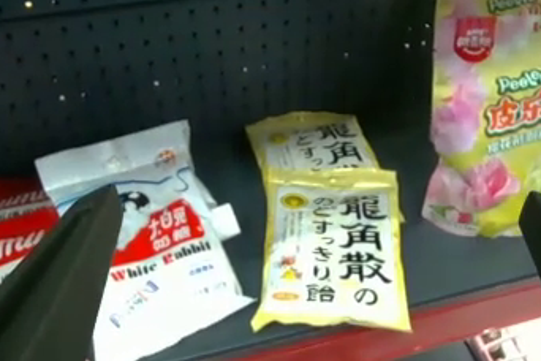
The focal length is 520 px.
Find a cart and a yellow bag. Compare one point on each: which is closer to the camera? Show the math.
Cart: at (519, 350), depth: about 84.0 cm
Yellow bag: at (334, 282), depth: about 44.8 cm
Comparison: 44.8 < 84.0
Closer: yellow bag
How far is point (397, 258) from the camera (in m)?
0.47
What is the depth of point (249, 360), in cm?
43.1
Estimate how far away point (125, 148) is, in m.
0.51
